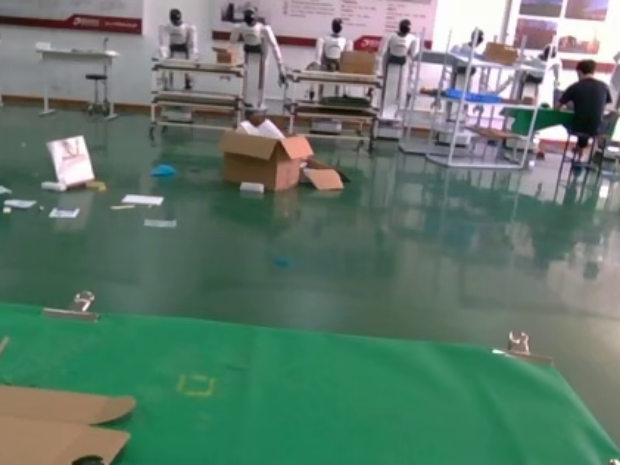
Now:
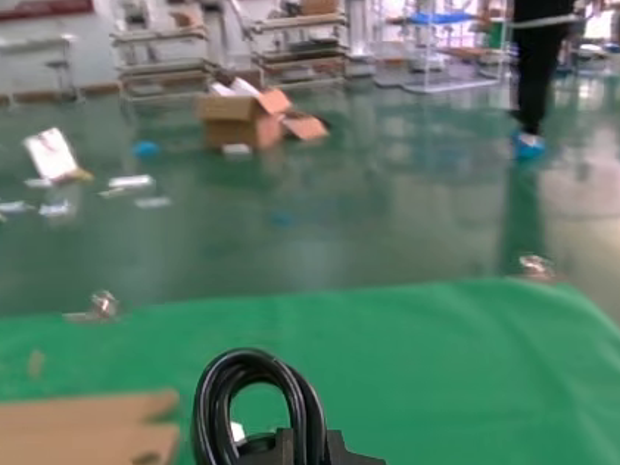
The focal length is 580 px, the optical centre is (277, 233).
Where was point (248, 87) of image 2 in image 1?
[274, 130]
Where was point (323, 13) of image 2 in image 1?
[360, 73]
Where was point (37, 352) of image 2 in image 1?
[8, 339]
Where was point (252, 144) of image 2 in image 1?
[268, 185]
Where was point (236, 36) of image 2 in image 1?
[273, 80]
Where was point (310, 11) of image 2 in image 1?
[348, 69]
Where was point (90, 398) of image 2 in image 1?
[48, 391]
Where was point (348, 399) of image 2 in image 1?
[306, 439]
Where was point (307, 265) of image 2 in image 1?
[300, 312]
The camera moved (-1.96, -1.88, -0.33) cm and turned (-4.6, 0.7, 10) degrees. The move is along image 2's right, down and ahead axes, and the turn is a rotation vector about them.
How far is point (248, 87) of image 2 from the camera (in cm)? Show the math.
In image 1: (274, 130)
Lens distortion: small
Corrected for the turn = (274, 130) rotated by (4.6, -0.7, -10) degrees = (245, 84)
Shift in x = 245 - 248 = -3 px, too small to triangulate
Estimated depth ~ 441.5 cm
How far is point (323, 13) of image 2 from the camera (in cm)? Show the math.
In image 1: (360, 73)
Lens distortion: small
Corrected for the turn = (360, 73) rotated by (4.6, -0.7, -10) degrees = (321, 10)
Shift in y = 10 - 13 = -3 px, too small to triangulate
Estimated depth ~ 626.0 cm
